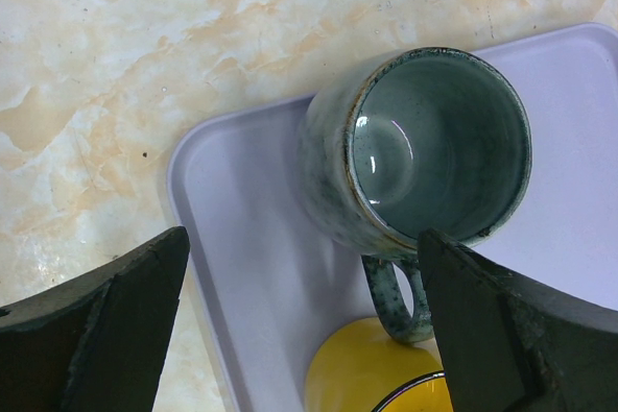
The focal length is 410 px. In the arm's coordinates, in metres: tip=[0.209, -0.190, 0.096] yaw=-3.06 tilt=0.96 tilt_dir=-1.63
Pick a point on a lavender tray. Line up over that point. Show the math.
Lavender tray: at (244, 282)
Going straight down, the gripper lands at: (278, 232)
Offset right in the image ≈ -0.018 m
Offset up in the image ≈ -0.027 m
Image right, in the arm's axes = (cos(yaw), sin(yaw)) = (cos(-3.06), sin(-3.06)) = (-0.997, -0.082)
Image up, in the arm's axes = (-sin(yaw), cos(yaw)) = (0.082, -0.997)
Move = offset right × image right + offset up × image up = -0.018 × (-0.997, -0.082) + (-0.027) × (0.082, -0.997) = (0.016, 0.028) m
Goal = tip + move = (0.209, -0.190) + (0.016, 0.028) = (0.225, -0.162) m
Length of the move = √(0.016² + 0.028²) = 0.032 m
Lined up before moving (within 0.02 m)? 0.032 ≥ 0.02, so no
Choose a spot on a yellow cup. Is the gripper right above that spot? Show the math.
Yellow cup: at (379, 386)
Going straight down, the gripper lands at: (278, 232)
Offset right in the image ≈ 0.031 m
Offset up in the image ≈ -0.058 m
Image right, in the arm's axes = (cos(yaw), sin(yaw)) = (cos(-3.06), sin(-3.06)) = (-0.997, -0.082)
Image up, in the arm's axes = (-sin(yaw), cos(yaw)) = (0.082, -0.997)
Move = offset right × image right + offset up × image up = 0.031 × (-0.997, -0.082) + (-0.058) × (0.082, -0.997) = (-0.036, 0.055) m
Goal = tip + move = (0.209, -0.190) + (-0.036, 0.055) = (0.173, -0.135) m
Length of the move = √((-0.036)² + 0.055²) = 0.066 m
Lined up (within 0.02 m)? 0.066 ≥ 0.02, so no
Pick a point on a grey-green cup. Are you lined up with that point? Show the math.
Grey-green cup: at (431, 145)
Going straight down, the gripper lands at: (278, 232)
Offset right in the image ≈ 0.082 m
Offset up in the image ≈ 0.047 m
Image right, in the arm's axes = (cos(yaw), sin(yaw)) = (cos(-3.06), sin(-3.06)) = (-0.997, -0.082)
Image up, in the arm's axes = (-sin(yaw), cos(yaw)) = (0.082, -0.997)
Move = offset right × image right + offset up × image up = 0.082 × (-0.997, -0.082) + 0.047 × (0.082, -0.997) = (-0.078, -0.054) m
Goal = tip + move = (0.209, -0.190) + (-0.078, -0.054) = (0.131, -0.244) m
Length of the move = √((-0.078)² + (-0.054)²) = 0.095 m
Lined up (within 0.02 m)? 0.095 ≥ 0.02, so no
